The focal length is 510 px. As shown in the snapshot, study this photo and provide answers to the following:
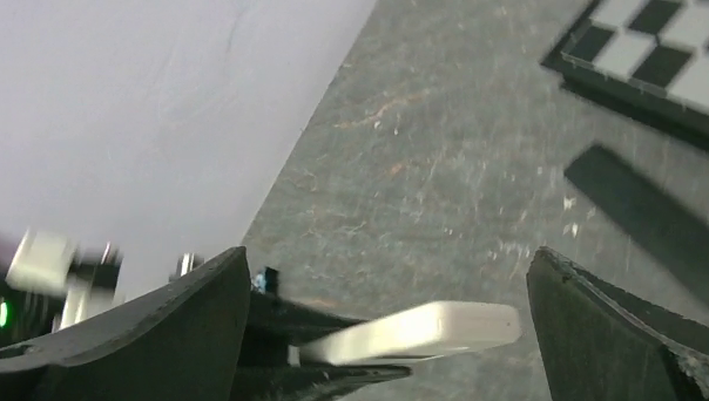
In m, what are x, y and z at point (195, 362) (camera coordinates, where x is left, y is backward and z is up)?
(0.033, -0.109, -0.034)

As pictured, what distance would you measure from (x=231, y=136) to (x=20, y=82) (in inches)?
11.15

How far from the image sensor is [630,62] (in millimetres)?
362

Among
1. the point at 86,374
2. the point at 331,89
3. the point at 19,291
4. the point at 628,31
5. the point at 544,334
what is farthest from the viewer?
the point at 331,89

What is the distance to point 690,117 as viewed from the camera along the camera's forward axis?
12.21 inches

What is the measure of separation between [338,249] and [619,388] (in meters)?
0.516

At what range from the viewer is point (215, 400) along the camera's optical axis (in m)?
0.121

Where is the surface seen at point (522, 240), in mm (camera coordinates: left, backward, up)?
(-140, -412, -34)

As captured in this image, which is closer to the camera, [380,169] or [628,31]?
[628,31]

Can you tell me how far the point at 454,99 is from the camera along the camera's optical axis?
0.561 m

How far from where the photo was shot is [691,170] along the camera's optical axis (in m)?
0.331

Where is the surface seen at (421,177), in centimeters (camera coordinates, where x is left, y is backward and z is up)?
(-7.3, -54.3, 2.5)

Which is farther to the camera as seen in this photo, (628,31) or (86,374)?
(628,31)

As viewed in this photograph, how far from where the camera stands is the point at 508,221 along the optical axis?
0.431 m

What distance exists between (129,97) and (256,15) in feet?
0.751

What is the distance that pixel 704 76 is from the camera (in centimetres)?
31.4

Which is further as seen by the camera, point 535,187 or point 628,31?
point 535,187

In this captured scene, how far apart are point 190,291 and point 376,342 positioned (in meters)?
0.147

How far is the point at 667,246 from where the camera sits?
313 millimetres

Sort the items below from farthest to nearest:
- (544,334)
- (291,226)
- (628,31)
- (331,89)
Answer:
(331,89) > (291,226) > (628,31) > (544,334)

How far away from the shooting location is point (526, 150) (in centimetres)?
45.0

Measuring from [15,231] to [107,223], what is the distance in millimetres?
111

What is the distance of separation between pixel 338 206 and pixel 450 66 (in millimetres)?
218
